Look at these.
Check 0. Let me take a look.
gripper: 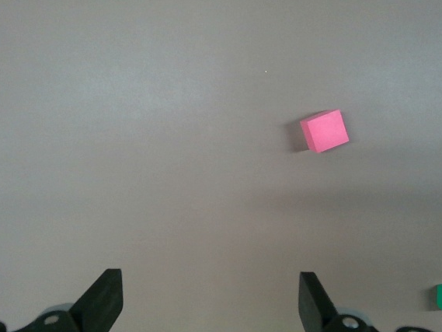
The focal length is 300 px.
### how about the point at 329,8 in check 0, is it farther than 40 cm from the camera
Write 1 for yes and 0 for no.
1

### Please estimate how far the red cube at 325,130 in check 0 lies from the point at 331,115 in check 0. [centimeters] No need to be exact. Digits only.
3

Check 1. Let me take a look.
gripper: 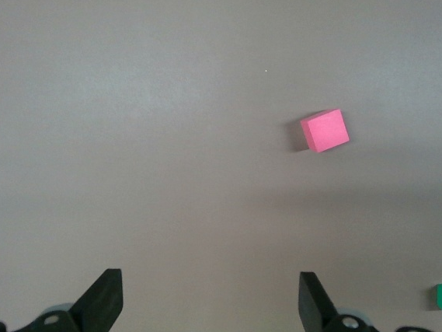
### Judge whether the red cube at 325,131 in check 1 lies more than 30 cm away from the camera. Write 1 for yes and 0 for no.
1

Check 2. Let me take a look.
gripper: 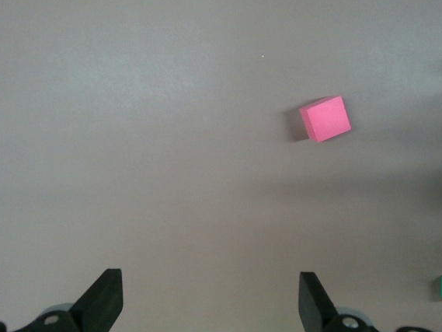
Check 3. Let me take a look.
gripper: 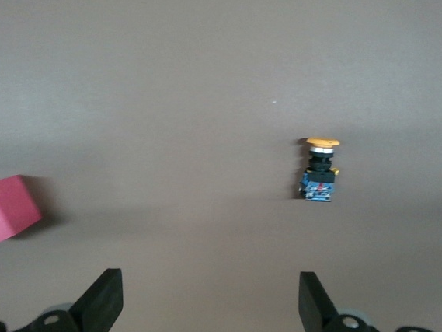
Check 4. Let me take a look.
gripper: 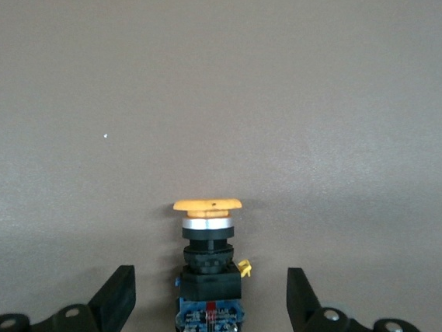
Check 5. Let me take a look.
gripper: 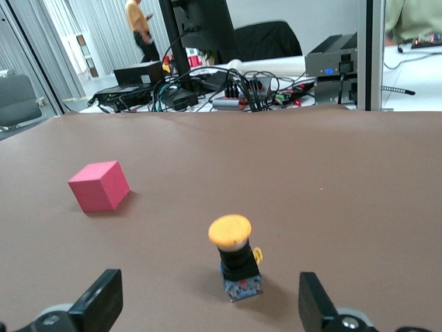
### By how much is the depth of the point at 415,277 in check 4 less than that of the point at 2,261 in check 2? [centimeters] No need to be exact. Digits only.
45

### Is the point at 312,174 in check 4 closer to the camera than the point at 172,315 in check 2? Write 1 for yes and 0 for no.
1

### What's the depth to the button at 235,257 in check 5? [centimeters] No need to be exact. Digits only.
26

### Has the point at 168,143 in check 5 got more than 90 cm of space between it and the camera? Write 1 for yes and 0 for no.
0

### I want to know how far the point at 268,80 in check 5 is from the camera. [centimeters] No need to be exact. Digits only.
88

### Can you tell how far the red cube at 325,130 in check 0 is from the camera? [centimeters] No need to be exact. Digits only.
52

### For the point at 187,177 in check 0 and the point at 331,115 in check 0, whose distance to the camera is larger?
point at 187,177 in check 0

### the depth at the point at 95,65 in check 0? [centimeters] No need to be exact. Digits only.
58

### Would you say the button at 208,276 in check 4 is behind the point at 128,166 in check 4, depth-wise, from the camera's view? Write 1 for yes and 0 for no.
0

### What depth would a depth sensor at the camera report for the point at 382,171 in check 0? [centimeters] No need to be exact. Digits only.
58

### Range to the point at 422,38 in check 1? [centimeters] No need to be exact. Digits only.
54

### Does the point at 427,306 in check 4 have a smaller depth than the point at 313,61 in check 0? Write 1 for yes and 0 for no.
1

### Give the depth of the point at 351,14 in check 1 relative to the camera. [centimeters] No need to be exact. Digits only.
54

